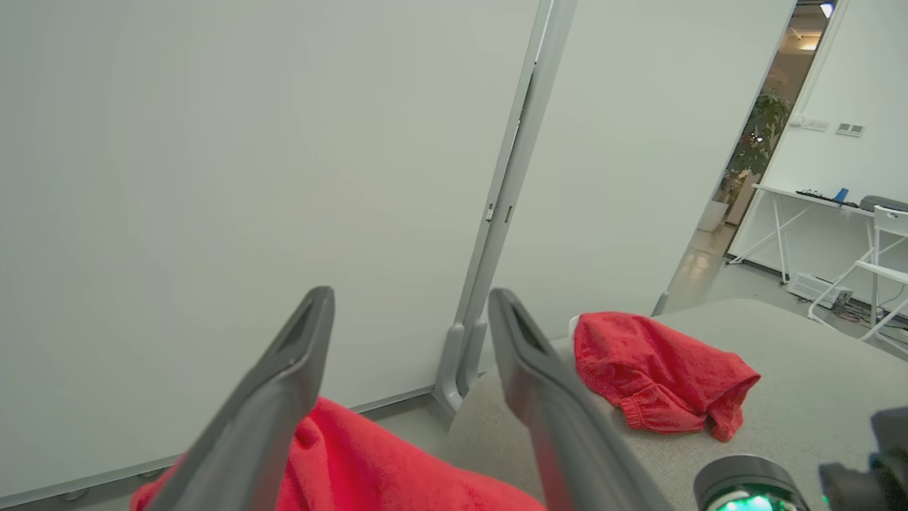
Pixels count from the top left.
the red cloth at pixel (675, 381) - width (centimetres)	12.5
